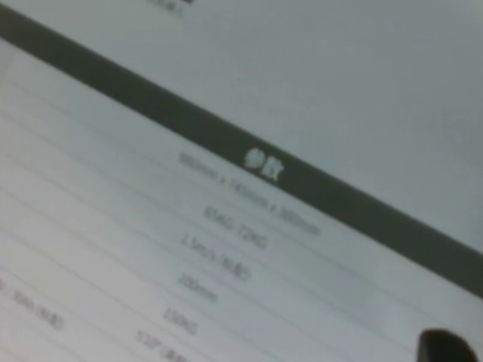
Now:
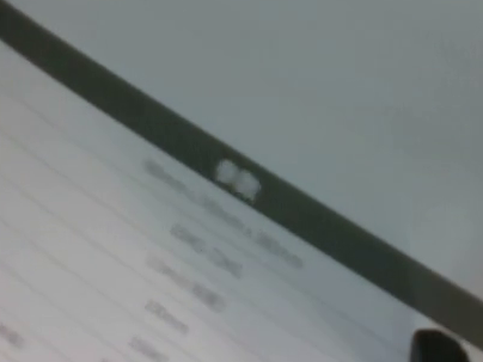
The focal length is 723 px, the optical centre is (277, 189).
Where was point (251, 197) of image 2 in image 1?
[275, 178]
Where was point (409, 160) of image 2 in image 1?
[411, 136]
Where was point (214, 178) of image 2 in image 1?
[243, 164]
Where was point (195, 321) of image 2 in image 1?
[225, 291]
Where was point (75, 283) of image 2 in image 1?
[116, 265]
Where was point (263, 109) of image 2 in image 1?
[282, 101]
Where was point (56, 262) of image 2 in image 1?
[98, 247]
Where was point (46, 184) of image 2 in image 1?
[89, 179]
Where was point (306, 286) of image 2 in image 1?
[325, 252]
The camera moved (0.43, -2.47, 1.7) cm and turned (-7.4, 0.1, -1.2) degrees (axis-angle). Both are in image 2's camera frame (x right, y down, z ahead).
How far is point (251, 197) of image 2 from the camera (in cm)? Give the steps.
Match in image 1: (275, 178)
Lens distortion: small
Corrected for the turn = (275, 178) rotated by (7.4, -0.1, 1.2) degrees = (275, 84)
Disparity in y = 84 − 197 = -113 px
Pixels from centre = 84 − 189 = -105 px
Depth = (focal length × move down − pixels from centre × move ahead) / disparity = (723 × (-2.47) − (-105) × 1.7) / (-113) = (-1785.81 − (-178.5)) / (-113) = -1607.31 / (-113) = 14.2 cm
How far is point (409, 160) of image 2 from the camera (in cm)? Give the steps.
Match in image 1: (411, 136)
Lens distortion: small
Corrected for the turn = (411, 136) rotated by (7.4, -0.1, 1.2) degrees = (414, 44)
Disparity in y = 44 − 160 = -116 px
Pixels from centre = 44 − 189 = -145 px
Depth = (focal length × move down − pixels from centre × move ahead) / disparity = (723 × (-2.47) − (-145) × 1.7) / (-116) = (-1785.81 − (-246.5)) / (-116) = -1539.31 / (-116) = 13.3 cm
